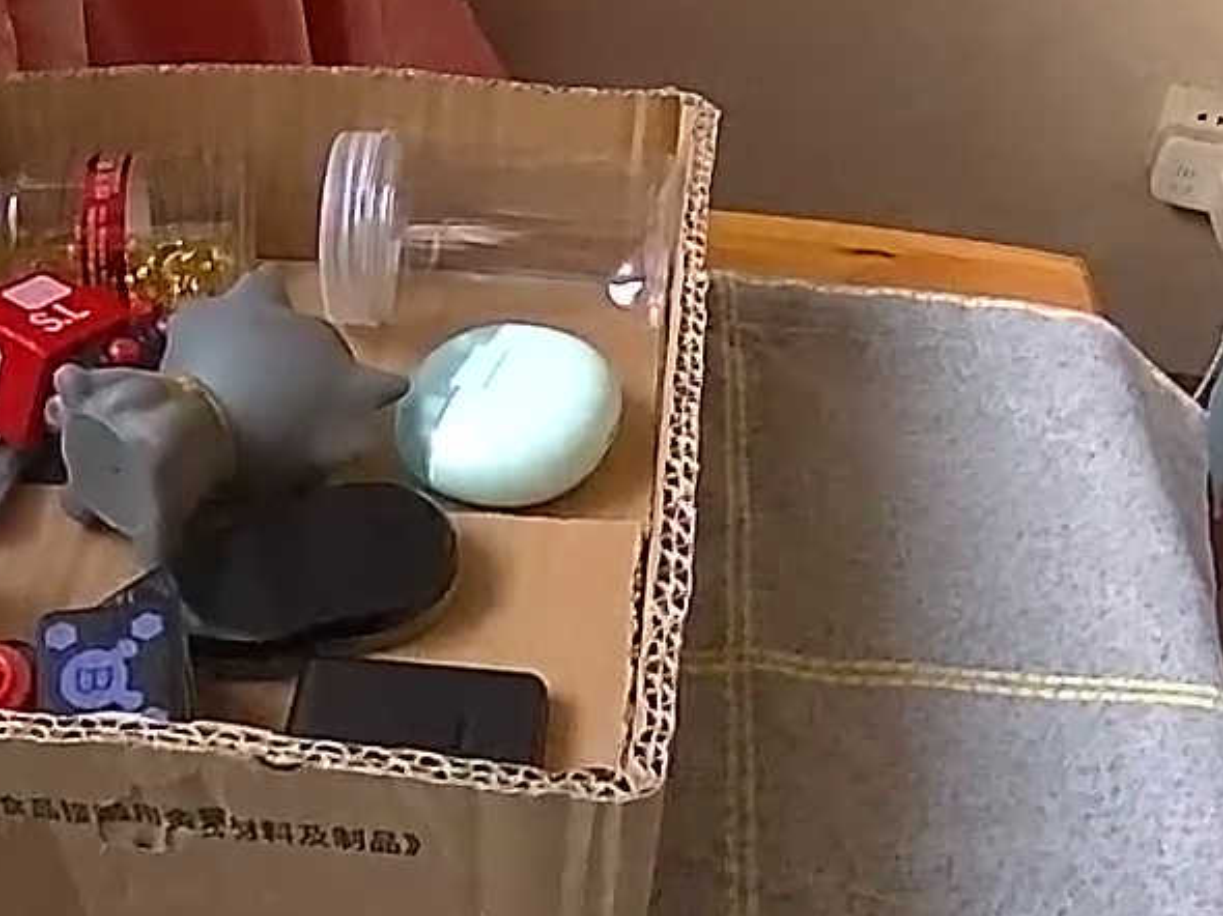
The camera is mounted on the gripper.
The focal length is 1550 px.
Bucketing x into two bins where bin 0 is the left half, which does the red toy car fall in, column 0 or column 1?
Column 0.
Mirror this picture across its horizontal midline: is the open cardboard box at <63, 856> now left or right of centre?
Left.
